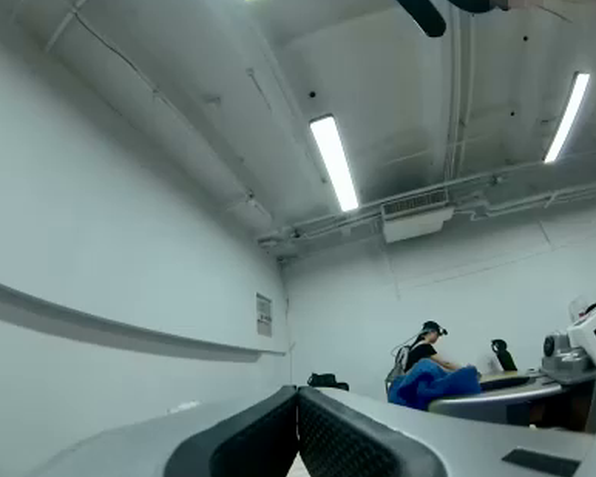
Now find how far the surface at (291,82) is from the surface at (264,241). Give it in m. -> The distance is about 2.109 m.
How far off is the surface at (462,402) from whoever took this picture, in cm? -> 11.7 cm or so.
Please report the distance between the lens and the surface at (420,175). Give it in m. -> Approximately 3.032 m.
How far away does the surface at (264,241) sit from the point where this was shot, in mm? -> Its depth is about 3409 mm.
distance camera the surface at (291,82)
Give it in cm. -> 195.8 cm.
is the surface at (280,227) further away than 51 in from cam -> Yes
